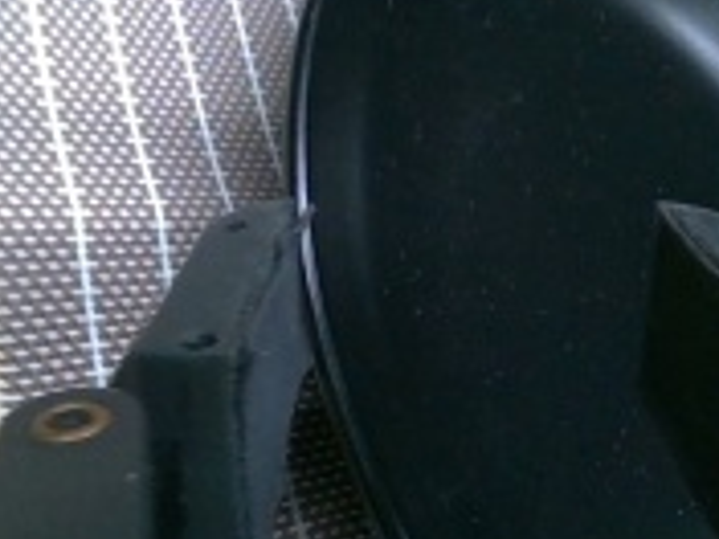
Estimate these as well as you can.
**what is distance of the spot at 173,79 to the camera
(Unit: cm) Reply in plain English.**
The camera sees the spot at 173,79 at a depth of 15 cm.

**Is the spot at 210,153 more remote from the camera than the spot at 79,332? Answer yes or no.**
yes

**Compute the depth of the spot at 10,132 in camera coordinates. (Unit: cm) Reply in plain English.**
The spot at 10,132 is at a depth of 13 cm.

**How far would I have to move to get from the spot at 672,116 to the spot at 79,332 in a straight line (cm)? Reply in plain English.**
Measured point to point, the spot at 672,116 and the spot at 79,332 are 16 cm apart.

**Give me the depth of the spot at 549,140. (Unit: cm) Reply in plain English.**
The range from the camera to the spot at 549,140 is 20 cm.

**Can you estimate how far the spot at 10,132 is from the spot at 549,140 (cm)? Reply in plain English.**
In the real scene, the spot at 549,140 and the spot at 10,132 are separated by 11 cm, point to point.

